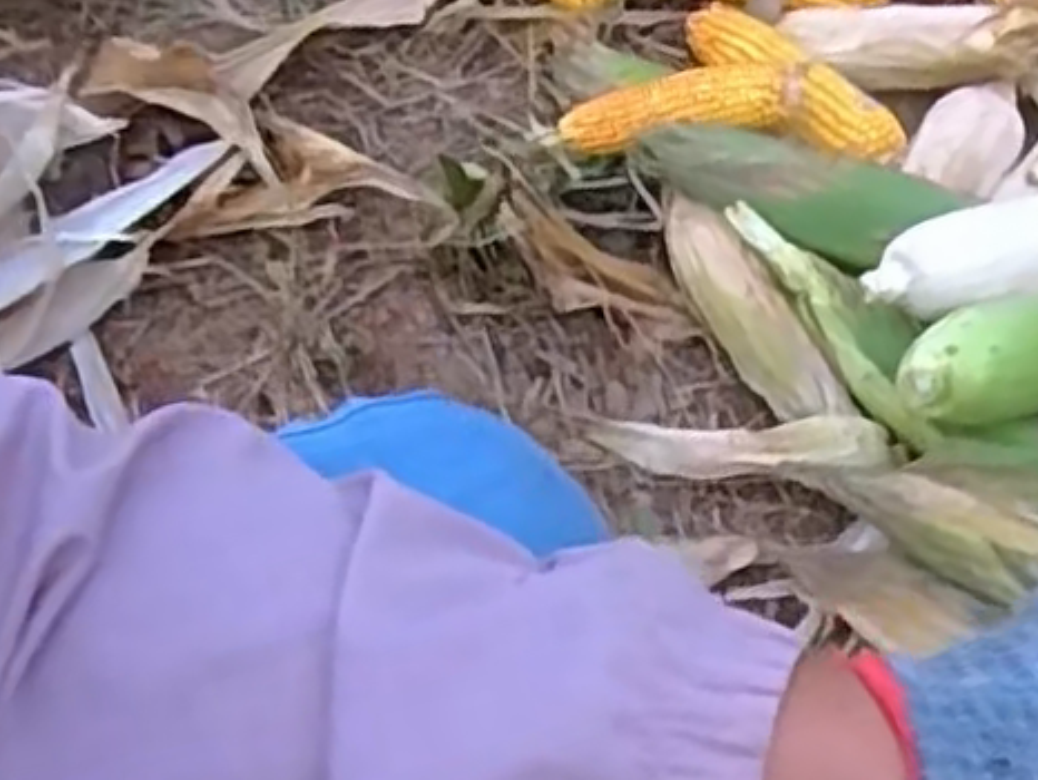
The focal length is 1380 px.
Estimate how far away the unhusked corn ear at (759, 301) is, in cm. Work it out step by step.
Endpoints: (667, 194), (816, 416)
Actual span ≈ 17.6 cm
Span in pixels = sqrt((816 - 667)^2 + (416 - 194)^2) = 267 px
Depth = focal length * actual span / span in pixels = 1380 * 17.6 / 267 = 91.0 cm
